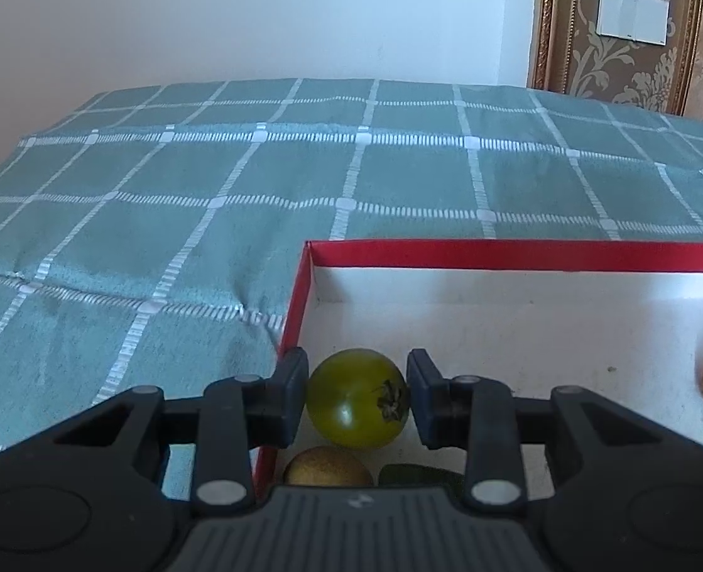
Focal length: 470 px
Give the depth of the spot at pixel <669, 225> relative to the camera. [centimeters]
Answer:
27.9 cm
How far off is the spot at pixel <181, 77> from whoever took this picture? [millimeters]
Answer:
659 mm
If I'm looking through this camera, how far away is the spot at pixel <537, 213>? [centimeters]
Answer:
29.1 cm
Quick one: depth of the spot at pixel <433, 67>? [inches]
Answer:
27.7 in
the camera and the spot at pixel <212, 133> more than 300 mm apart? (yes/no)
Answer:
yes
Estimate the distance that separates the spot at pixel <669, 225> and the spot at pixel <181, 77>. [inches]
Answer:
27.3 in
